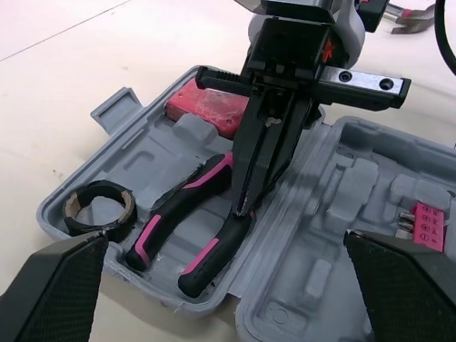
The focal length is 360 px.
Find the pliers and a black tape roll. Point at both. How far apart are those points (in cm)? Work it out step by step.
Pliers: at (210, 180), depth ~ 22.0 cm
Black tape roll: at (116, 229), depth ~ 20.1 cm
Difference in the image plane ~ 6.1 cm
Depth difference = 22.0 - 20.1 = 1.9 cm
Distance = sqrt(difference in the image plane**2 + depth difference**2) = sqrt(6.1**2 + 1.9**2) = 6.4 cm
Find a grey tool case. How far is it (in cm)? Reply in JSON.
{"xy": [359, 171], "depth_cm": 23.5}
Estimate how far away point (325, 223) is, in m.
0.210
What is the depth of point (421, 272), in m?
0.068
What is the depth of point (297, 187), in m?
0.226
